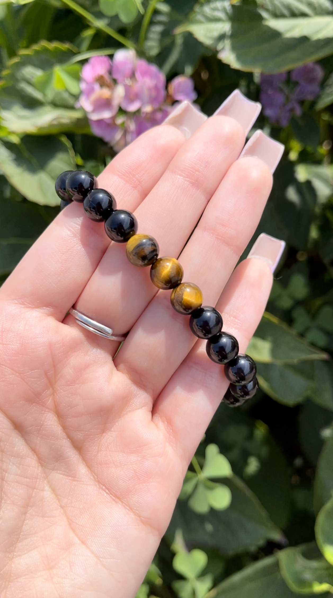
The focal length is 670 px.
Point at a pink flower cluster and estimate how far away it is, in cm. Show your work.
Pixel: (128, 96)
Edges: (79, 100), (194, 90)
Apparent size = √((194 - 79)² + (100 - 90)²) = 115 px
Actual size ≈ 3.5 cm
Depth = focal length · actual size / apparent size = 670 · 3.5 / 115 = 20.4 cm
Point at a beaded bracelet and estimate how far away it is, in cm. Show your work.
Pixel: (163, 280)
Edges: (70, 170), (256, 391)
Apparent size = √((256 - 70)² + (391 - 170)²) = 289 px
Actual size ≈ 7.7 cm
Depth = focal length · actual size / apparent size = 670 · 7.7 / 289 = 17.9 cm
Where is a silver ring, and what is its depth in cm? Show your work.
Pixel: (95, 326)
Edges: (69, 312), (122, 340)
Apparent size = √((122 - 69)² + (340 - 312)²) = 60 px
Actual size ≈ 1.6 cm
Depth = focal length · actual size / apparent size = 670 · 1.6 / 60 = 17.9 cm
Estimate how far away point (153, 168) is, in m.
0.192
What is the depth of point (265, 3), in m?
0.203
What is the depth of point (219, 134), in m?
0.190
